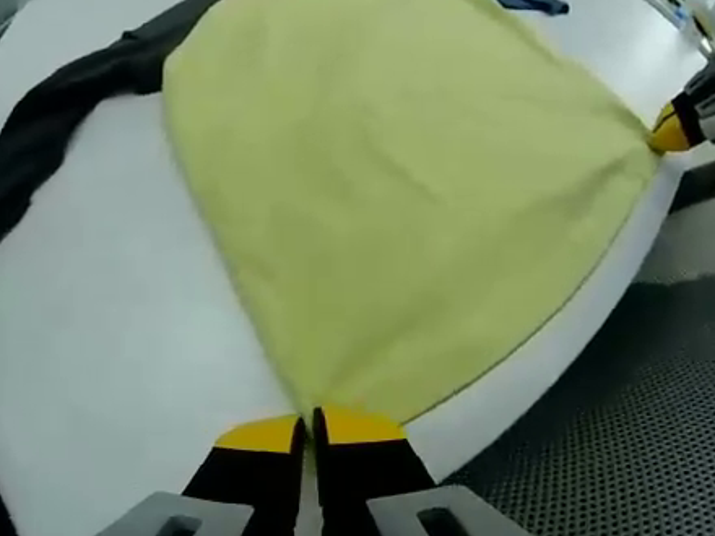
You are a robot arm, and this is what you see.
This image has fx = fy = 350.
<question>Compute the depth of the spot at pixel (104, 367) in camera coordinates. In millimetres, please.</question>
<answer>About 120 mm</answer>
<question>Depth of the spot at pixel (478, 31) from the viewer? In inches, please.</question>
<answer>About 9.7 in</answer>
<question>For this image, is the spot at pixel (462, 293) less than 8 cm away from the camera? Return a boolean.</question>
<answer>False</answer>
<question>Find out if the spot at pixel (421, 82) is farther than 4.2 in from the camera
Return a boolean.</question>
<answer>True</answer>
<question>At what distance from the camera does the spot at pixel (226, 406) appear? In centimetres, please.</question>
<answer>About 12.2 cm</answer>
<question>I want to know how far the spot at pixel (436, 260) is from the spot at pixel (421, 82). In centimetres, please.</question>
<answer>About 12.9 cm</answer>
